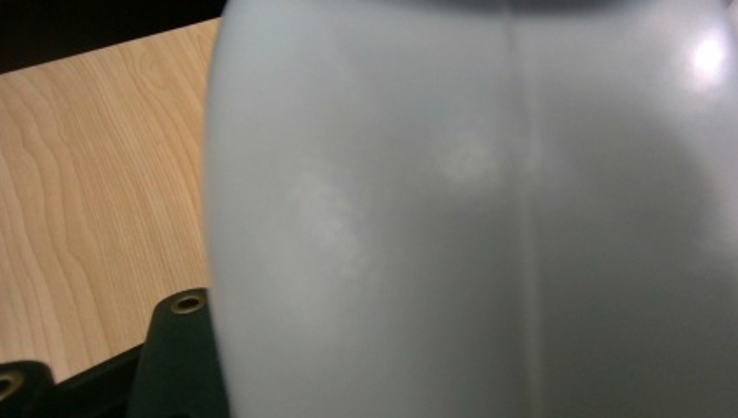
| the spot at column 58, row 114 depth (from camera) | 0.35 metres |
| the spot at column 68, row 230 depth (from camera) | 0.28 metres |
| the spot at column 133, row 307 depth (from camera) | 0.25 metres |
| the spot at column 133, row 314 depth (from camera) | 0.24 metres |
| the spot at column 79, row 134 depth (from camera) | 0.34 metres |
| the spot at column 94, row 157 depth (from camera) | 0.32 metres |
